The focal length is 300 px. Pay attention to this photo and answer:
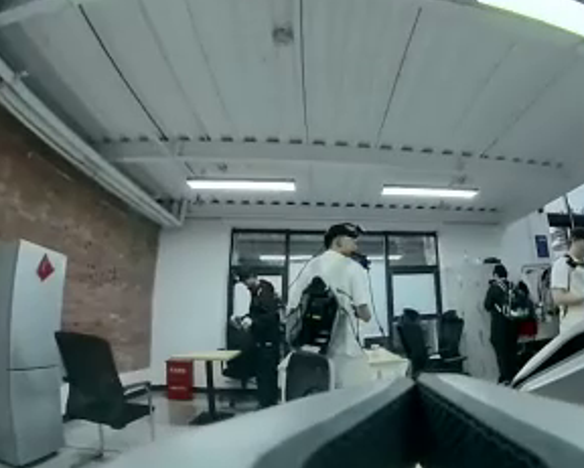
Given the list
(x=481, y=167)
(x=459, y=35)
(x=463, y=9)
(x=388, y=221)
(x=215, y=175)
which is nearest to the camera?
(x=463, y=9)

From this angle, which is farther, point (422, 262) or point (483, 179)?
point (422, 262)

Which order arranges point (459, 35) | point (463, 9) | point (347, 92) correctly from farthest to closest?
point (347, 92) → point (459, 35) → point (463, 9)

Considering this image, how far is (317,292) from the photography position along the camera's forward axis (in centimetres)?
171.1

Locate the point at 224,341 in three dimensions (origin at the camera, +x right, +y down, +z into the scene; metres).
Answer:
(-1.107, 1.648, 4.910)

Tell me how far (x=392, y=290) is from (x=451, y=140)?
2.814m

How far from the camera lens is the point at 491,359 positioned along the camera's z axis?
3.830m

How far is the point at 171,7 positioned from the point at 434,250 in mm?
4881

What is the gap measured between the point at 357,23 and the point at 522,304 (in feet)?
13.223

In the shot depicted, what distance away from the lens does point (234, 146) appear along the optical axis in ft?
11.098

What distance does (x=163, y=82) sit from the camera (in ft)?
8.316

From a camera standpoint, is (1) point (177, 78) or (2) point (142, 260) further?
(2) point (142, 260)

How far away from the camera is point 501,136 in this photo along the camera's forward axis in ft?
8.714

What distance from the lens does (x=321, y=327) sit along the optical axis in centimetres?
173.5

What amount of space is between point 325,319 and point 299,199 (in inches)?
137.61

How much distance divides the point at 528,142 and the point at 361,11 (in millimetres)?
2496

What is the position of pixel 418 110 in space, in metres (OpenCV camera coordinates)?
(1.097, -1.159, 2.508)

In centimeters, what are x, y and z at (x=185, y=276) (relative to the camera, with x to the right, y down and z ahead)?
(-171.9, 67.2, 516.8)

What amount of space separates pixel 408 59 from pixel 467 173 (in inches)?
74.44

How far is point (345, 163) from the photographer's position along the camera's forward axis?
3.248 m

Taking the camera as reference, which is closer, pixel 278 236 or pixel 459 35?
pixel 459 35

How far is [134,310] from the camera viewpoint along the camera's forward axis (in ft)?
14.874

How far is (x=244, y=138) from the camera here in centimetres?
335.6
